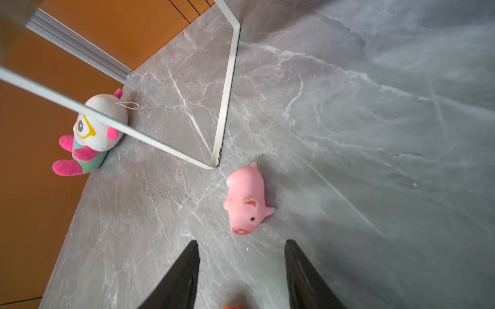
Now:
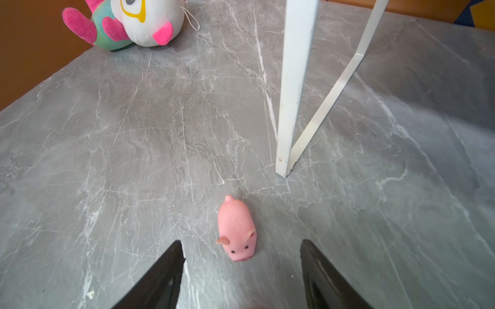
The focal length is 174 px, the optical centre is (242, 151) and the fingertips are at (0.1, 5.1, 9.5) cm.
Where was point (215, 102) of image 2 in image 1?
[161, 150]
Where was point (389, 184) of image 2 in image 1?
[293, 106]
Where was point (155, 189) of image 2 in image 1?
[143, 247]
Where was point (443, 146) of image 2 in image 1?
[322, 36]
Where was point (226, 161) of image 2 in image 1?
[178, 188]
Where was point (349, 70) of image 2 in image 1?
[233, 44]
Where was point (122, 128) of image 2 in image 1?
[115, 218]
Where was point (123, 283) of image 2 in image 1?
out of view
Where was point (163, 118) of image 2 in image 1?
[135, 189]
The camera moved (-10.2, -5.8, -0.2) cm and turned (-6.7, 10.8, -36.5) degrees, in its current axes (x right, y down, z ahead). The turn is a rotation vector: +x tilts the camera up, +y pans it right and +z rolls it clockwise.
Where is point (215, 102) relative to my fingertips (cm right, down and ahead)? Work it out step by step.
Same point in image 1: (161, 150)
Lens distortion: small
With the camera's turn undone = (161, 150) rotated by (6.7, -10.8, 36.5) degrees = (143, 64)
Disparity in x = 143 - 215 = -72 px
Pixels from centre = 143 - 242 = -99 px
Depth = (focal length * move right - pixels from centre * move ahead) / disparity = (174 * (-10.2) - (-99) * (-0.2)) / (-72) = (-1774.8 - 19.8) / (-72) = -1794.6 / (-72) = 24.9 cm
Right of the camera ~ -3.9 cm
Down from the camera ~ -6.4 cm
Offset = (right, down, depth) - fingertips = (-3.9, -6.4, 24.9) - (0.1, 5.1, 9.5) = (-4.0, -11.5, 15.4) cm
Is that point where the fingertips would close? no
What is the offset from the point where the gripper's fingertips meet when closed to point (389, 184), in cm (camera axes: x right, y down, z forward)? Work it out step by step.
Same point in image 1: (293, 106)
Lens distortion: small
With the camera's turn undone = (293, 106) rotated by (6.7, -10.8, 36.5) degrees = (284, 117)
Disparity in x = 284 - 389 = -105 px
Pixels from centre = 284 - 242 = 42 px
Depth = (focal length * move right - pixels from centre * move ahead) / disparity = (174 * (-10.2) - 42 * (-0.2)) / (-105) = (-1774.8 - (-8.4)) / (-105) = -1766.4 / (-105) = 16.8 cm
Right of the camera = (x - centre x) * depth / focal length = (389 - 242) * 16.8 / 174 = 14.2 cm
Down from the camera = (y - centre y) * depth / focal length = (184 - 151) * 16.8 / 174 = 3.2 cm
Offset = (right, down, depth) - fingertips = (14.2, 3.2, 16.8) - (0.1, 5.1, 9.5) = (14.1, -1.9, 7.3) cm
Is that point where the fingertips would close? no
